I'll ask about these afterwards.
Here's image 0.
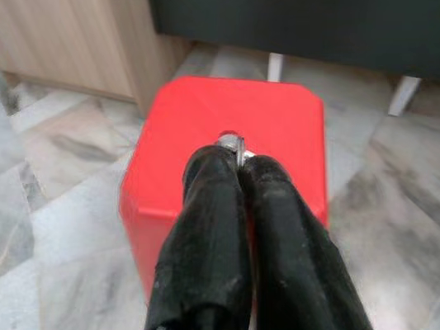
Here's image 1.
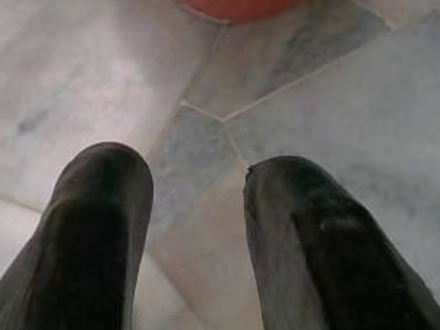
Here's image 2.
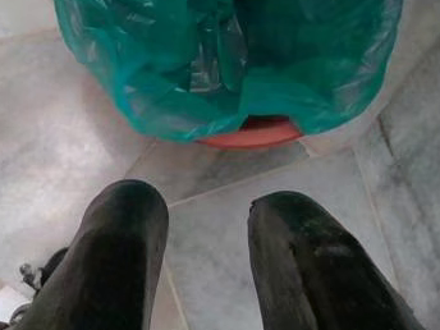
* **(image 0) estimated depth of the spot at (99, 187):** 934 millimeters
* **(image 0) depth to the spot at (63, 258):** 820 millimeters
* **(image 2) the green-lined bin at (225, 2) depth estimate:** 608 millimeters
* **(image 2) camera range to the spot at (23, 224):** 612 millimeters
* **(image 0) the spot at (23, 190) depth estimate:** 937 millimeters
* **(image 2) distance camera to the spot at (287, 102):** 414 millimeters
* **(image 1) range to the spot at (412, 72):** 703 millimeters
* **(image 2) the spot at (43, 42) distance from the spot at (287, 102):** 358 millimeters
